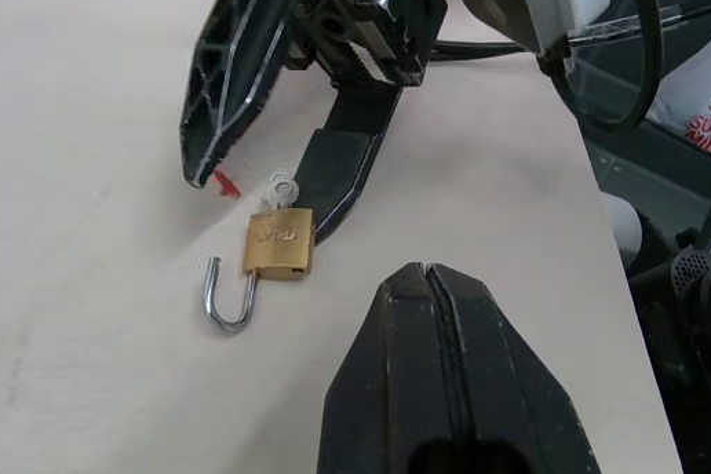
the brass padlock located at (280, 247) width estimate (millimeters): 23
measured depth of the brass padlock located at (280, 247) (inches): 7
